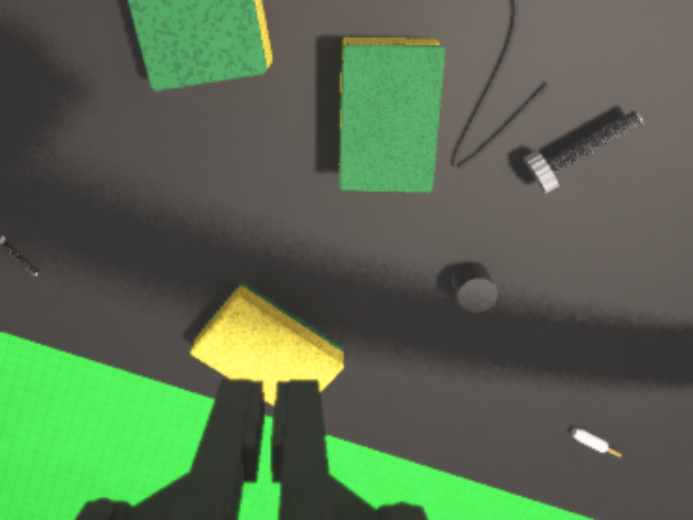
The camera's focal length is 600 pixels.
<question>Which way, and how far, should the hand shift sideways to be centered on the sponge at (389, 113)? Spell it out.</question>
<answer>Two inches to the right.</answer>
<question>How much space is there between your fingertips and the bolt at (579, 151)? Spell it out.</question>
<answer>Thirteen inches.</answer>
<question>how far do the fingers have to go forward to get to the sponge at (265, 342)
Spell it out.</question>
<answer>Eleven inches.</answer>
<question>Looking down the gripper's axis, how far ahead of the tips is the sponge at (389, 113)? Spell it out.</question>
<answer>Ten inches.</answer>
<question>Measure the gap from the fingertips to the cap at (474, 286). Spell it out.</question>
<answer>Thirteen inches.</answer>
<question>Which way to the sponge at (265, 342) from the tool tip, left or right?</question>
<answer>Left.</answer>
